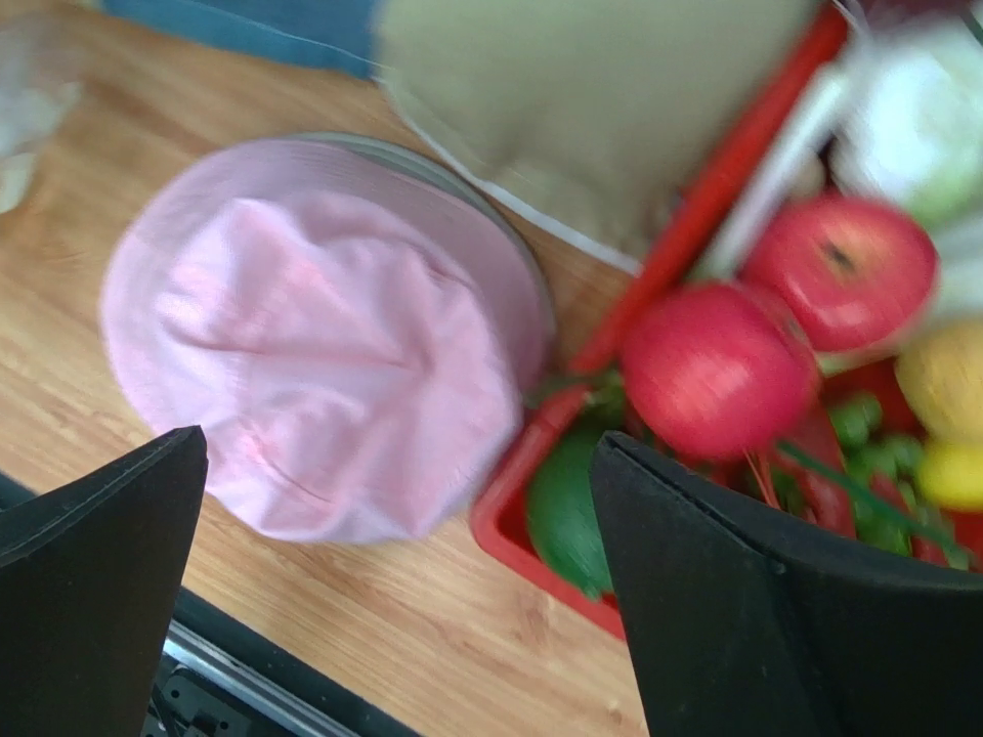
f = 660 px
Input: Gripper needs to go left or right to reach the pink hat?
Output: For the pink hat, it's left.
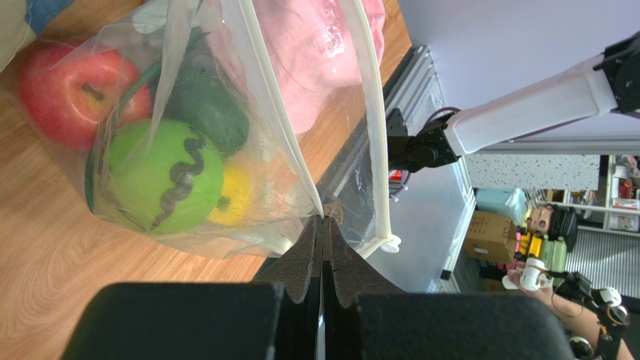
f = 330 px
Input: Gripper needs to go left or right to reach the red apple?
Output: For the red apple, it's left.
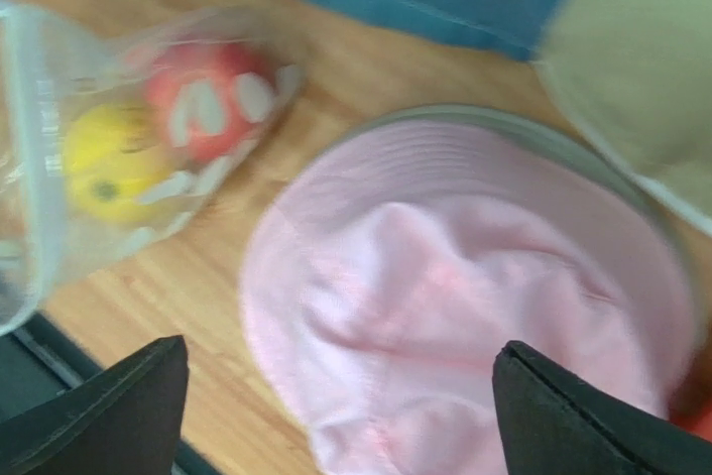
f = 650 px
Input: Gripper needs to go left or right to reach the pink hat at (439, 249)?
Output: For the pink hat, it's right.
